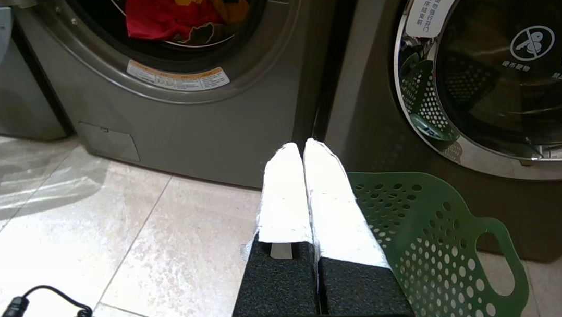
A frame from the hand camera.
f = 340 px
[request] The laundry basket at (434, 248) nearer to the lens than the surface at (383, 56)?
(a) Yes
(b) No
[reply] b
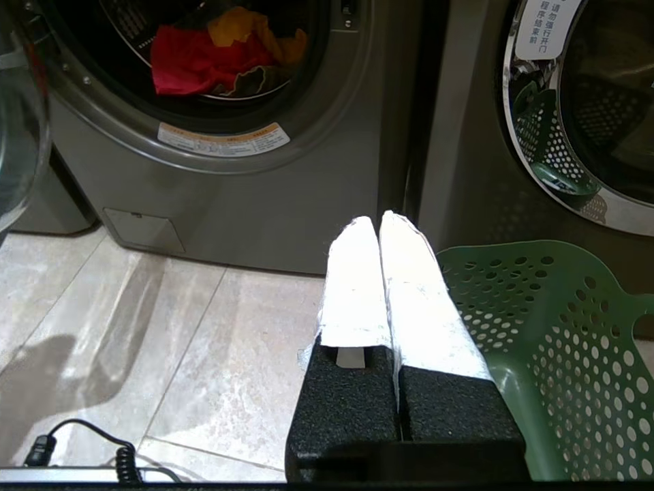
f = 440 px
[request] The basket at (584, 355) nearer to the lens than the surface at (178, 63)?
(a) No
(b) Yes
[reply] b
